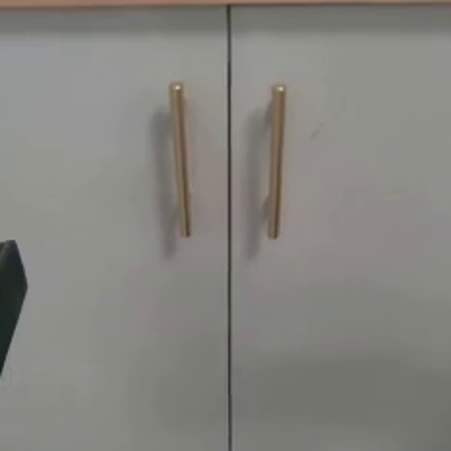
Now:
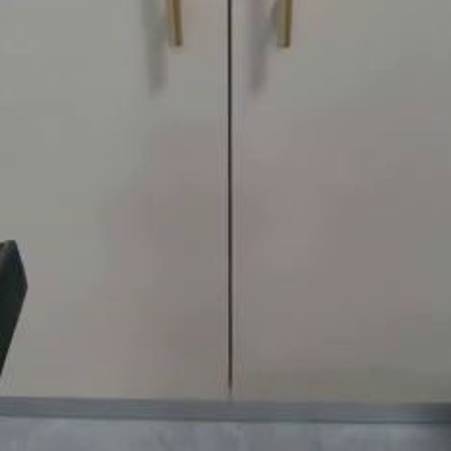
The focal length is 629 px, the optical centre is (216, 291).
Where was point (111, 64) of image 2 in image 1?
[131, 240]
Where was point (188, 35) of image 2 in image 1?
[196, 225]
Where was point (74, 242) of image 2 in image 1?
[97, 363]
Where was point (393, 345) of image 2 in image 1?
[371, 439]
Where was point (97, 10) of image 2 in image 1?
[121, 203]
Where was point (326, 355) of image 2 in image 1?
[313, 446]
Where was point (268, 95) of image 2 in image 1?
[261, 262]
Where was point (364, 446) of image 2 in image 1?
out of view
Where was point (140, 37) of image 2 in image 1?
[156, 222]
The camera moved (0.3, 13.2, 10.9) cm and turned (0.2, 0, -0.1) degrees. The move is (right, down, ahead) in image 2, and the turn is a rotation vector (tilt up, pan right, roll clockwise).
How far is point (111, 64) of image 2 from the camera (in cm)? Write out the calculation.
Match in image 1: (131, 240)
Lens distortion: small
Corrected for the turn = (131, 240) rotated by (-0.2, 0, 0.1) degrees = (131, 242)
Disparity in y = 242 - 64 = 178 px
Pixels from centre = 242 - 291 = -49 px
Depth = (focal length · move down - pixels from centre · move ahead) / disparity = (629 · 13.2 - (-49) · 10.9) / 178 = (8302.8 - (-534.1)) / 178 = 8836.9 / 178 = 49.6 cm
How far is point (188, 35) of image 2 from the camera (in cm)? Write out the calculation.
Match in image 1: (196, 225)
Lens distortion: small
Corrected for the turn = (196, 225) rotated by (-0.2, 0, 0.1) degrees = (196, 227)
Disparity in y = 227 - 35 = 192 px
Pixels from centre = 227 - 291 = -64 px
Depth = (focal length · move down - pixels from centre · move ahead) / disparity = (629 · 13.2 - (-64) · 10.9) / 192 = (8302.8 - (-697.6)) / 192 = 9000.4 / 192 = 46.9 cm
